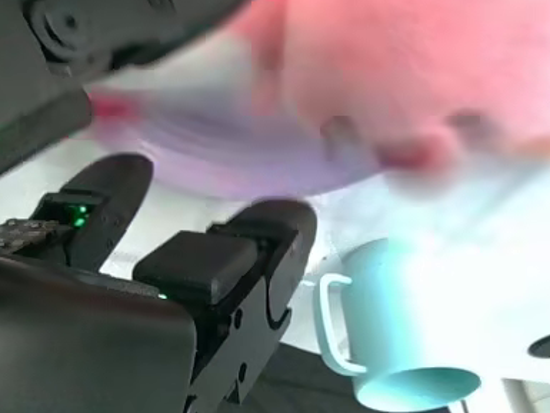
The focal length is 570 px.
Range to pixel x=93, y=26 (cm)?
Around 9.0 centimeters.
I want to know how far pixel x=435, y=203 is from the camera. Report lengths in cm.
Around 38.6 centimeters.
What's the 3D distance pixel x=345, y=316 to pixel x=393, y=287 (cm)?
Around 4.3 centimeters.
does pixel x=345, y=316 exceed 93 centimeters in distance from the camera
True or false?
False.
Pixel x=393, y=287 and pixel x=36, y=369: which of them is farther from the lens?
Pixel x=393, y=287.
What's the depth to pixel x=423, y=316 (cm)?
Around 36.5 centimeters.
Depth reading at pixel x=430, y=356 (cm)?
Around 34.7 centimeters.
